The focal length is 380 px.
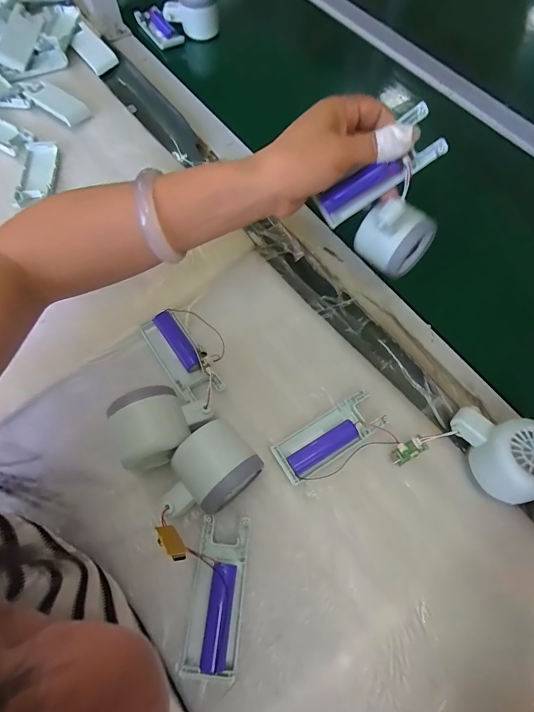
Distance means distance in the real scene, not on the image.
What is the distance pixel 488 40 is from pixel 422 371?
40.81 inches

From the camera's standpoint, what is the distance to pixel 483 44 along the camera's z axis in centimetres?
94.5

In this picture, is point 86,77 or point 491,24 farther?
point 491,24

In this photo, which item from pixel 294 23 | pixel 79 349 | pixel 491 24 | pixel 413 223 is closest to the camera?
pixel 413 223

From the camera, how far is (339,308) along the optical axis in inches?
15.94

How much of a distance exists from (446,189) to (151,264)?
60.6 centimetres

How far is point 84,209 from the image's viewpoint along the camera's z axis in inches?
11.70

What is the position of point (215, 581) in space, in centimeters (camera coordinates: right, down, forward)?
(-3.8, 16.7, 28.4)

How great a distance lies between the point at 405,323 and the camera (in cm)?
39.8

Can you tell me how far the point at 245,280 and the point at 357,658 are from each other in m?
0.34

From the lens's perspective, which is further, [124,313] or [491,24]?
[491,24]

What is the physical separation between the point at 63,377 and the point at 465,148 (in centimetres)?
70.4

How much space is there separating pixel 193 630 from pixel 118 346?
0.25m

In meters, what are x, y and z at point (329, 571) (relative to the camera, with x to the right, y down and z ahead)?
(0.049, 0.169, 0.301)

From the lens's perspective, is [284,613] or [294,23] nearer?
[284,613]

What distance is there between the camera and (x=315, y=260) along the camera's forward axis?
1.410ft

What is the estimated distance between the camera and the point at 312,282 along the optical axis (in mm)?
418

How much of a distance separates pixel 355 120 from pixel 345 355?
0.661 ft

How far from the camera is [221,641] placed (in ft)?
0.88

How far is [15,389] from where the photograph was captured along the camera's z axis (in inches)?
13.79

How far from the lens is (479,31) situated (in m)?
0.93

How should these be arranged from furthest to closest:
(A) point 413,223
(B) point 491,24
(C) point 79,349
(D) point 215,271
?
(B) point 491,24, (D) point 215,271, (C) point 79,349, (A) point 413,223

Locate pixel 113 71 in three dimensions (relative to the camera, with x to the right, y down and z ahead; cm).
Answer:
(-22.8, -42.3, 57.0)
